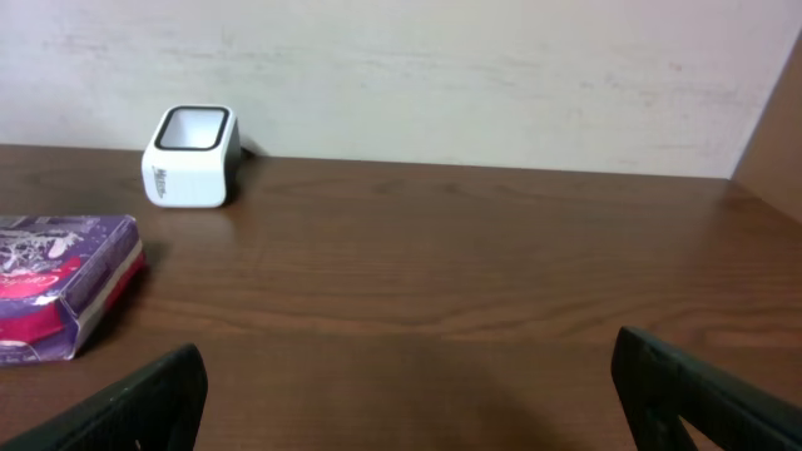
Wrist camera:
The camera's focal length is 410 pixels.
Q1. How far are the gripper fingertips from the box at column 70, row 256 in cm?
A1. 30.6 cm

